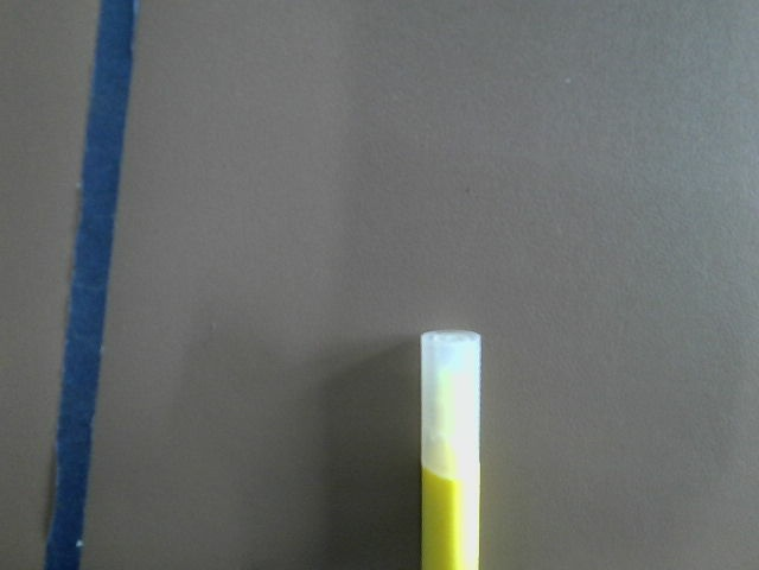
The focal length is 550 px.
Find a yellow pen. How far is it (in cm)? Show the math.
Pixel: (448, 350)
Endpoints: (421, 450), (478, 450)
Apparent size = 478 - 421 = 57 px
True size ≈ 1.5 cm
Distance = focal length × true size / apparent size = 550 × 1.5 / 57 = 14.5 cm
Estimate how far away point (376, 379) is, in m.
0.152
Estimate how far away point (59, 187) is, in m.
0.145
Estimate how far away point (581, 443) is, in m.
0.154
